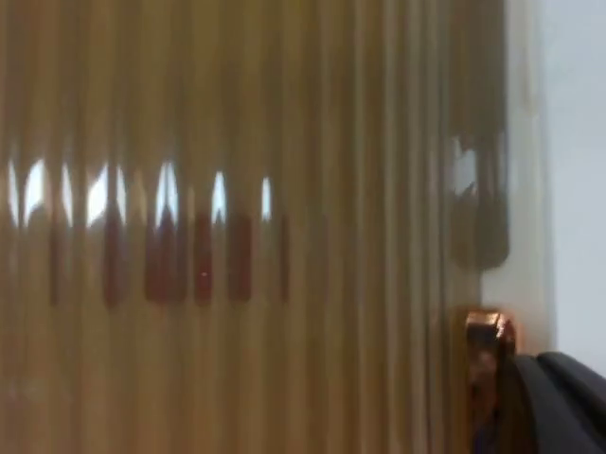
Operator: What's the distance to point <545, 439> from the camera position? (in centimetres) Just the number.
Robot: 8.4
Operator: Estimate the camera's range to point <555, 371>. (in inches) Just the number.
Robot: 4.2
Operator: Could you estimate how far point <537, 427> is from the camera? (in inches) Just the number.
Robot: 3.5
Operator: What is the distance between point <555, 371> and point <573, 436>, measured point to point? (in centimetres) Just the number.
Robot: 2.5
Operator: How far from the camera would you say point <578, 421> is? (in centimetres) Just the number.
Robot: 8.9
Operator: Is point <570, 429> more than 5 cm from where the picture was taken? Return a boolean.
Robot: true
